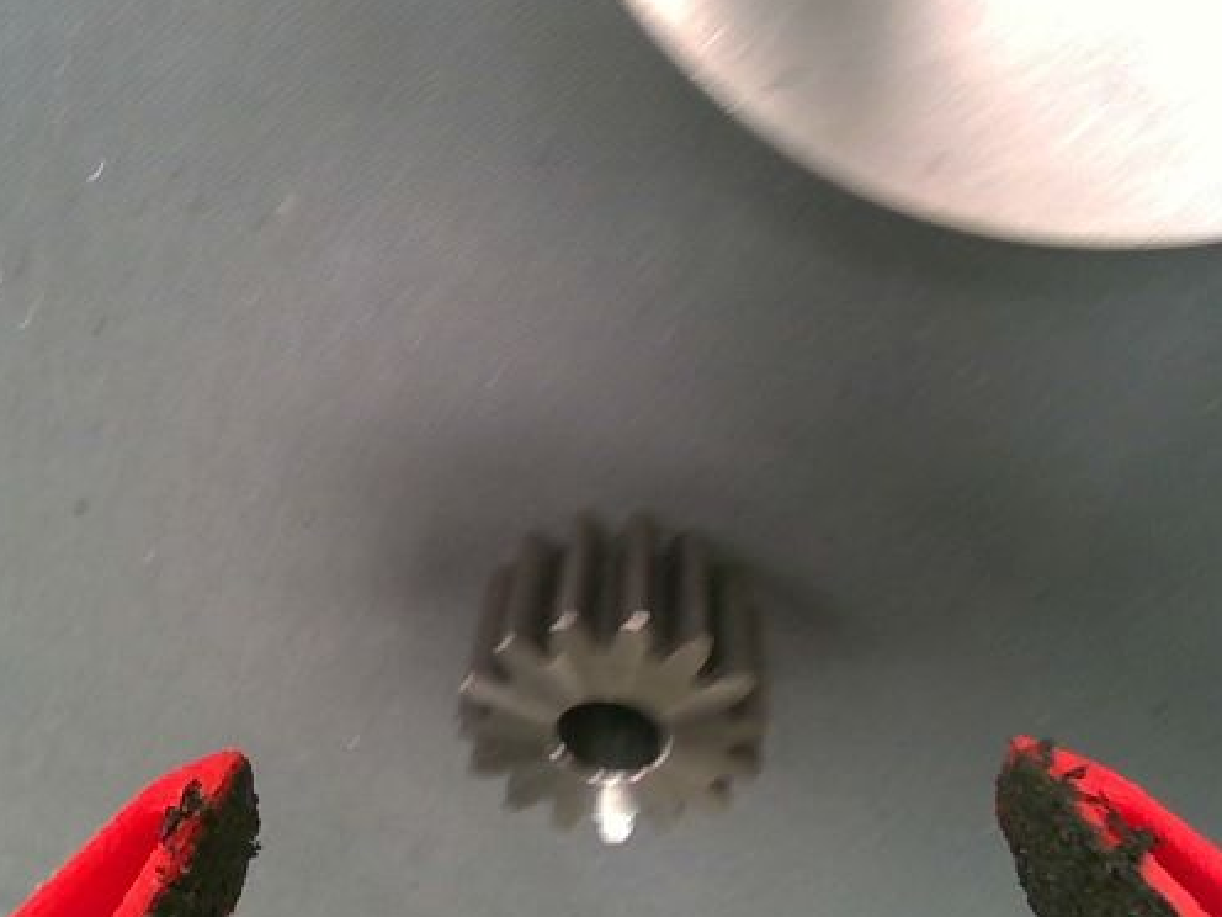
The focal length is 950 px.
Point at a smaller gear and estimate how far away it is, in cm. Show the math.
Pixel: (612, 688)
Edges: (476, 636), (767, 721)
Apparent span = sqrt((767 - 476)**2 + (721 - 636)**2) = 303 px
Real span ~ 3.9 cm
Distance from the camera = focal length * real span / apparent span = 950 * 3.9 / 303 = 12.2 cm
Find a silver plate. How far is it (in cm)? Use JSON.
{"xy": [981, 72], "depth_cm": 9.2}
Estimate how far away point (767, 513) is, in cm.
13.2
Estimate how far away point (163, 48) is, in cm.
10.6
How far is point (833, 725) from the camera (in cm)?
15.2
